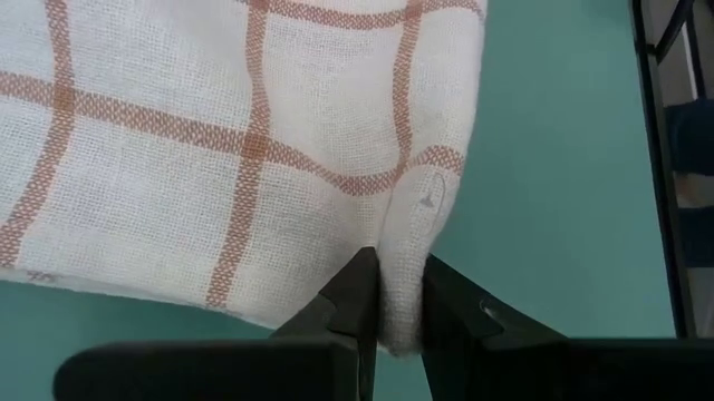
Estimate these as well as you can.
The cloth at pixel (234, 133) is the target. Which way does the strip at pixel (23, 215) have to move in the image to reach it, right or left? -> right
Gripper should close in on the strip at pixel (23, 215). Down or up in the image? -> up
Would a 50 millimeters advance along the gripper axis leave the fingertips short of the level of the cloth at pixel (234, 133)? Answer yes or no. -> No
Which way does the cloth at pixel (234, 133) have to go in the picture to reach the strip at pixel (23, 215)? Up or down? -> down
